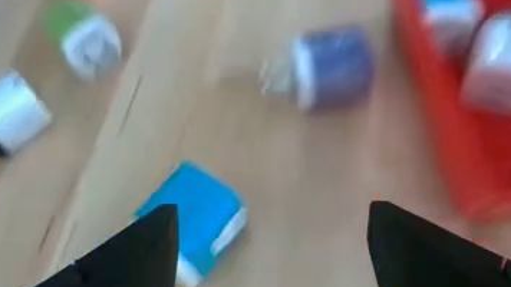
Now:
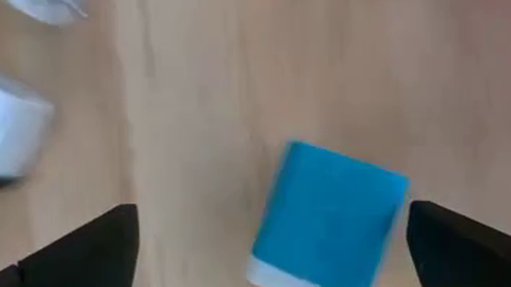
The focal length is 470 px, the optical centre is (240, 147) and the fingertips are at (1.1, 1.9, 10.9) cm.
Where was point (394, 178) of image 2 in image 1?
[233, 196]
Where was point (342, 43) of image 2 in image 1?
[242, 143]
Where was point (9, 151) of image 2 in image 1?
[13, 128]
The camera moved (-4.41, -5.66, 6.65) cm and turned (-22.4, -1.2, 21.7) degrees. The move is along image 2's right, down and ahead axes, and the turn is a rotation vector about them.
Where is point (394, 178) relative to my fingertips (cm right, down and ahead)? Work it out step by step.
In image 1: (233, 196)
Lens distortion: small
Corrected for the turn = (233, 196) rotated by (22.4, 1.2, -21.7) degrees = (226, 10)
Disparity in x = 226 - 394 = -168 px
Pixels from centre = 226 - 240 = -14 px
Depth = (focal length · move right - pixels from centre · move ahead) / disparity = (470 · (-4.41) - (-14) · 6.65) / (-168) = (-2072.7 - (-93.1)) / (-168) = -1979.6 / (-168) = 11.8 cm
Right of the camera = (x - centre x) · depth / focal length = (394 - 240) · 11.8 / 470 = 3.9 cm
Down from the camera = (y - centre y) · depth / focal length = (178 - 147) · 11.8 / 470 = 0.8 cm
From the fingertips = (right, down, depth) - fingertips = (3.9, 0.8, 11.8) - (1.1, 1.9, 10.9) = (2.8, -1.1, 0.9) cm
Between the fingers? maybe
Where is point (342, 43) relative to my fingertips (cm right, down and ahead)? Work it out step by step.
In image 1: (242, 143)
Lens distortion: small
Corrected for the turn = (242, 143) rotated by (22.4, 1.2, -21.7) degrees = (214, -49)
Disparity in x = 214 - 342 = -128 px
Pixels from centre = 214 - 240 = -26 px
Depth = (focal length · move right - pixels from centre · move ahead) / disparity = (470 · (-4.41) - (-26) · 6.65) / (-128) = (-2072.7 - (-172.9)) / (-128) = -1899.8 / (-128) = 14.8 cm
Right of the camera = (x - centre x) · depth / focal length = (342 - 240) · 14.8 / 470 = 3.2 cm
Down from the camera = (y - centre y) · depth / focal length = (43 - 147) · 14.8 / 470 = -3.3 cm
From the fingertips = (right, down, depth) - fingertips = (3.2, -3.3, 14.8) - (1.1, 1.9, 10.9) = (2.1, -5.2, 3.9) cm
Between the fingers? no
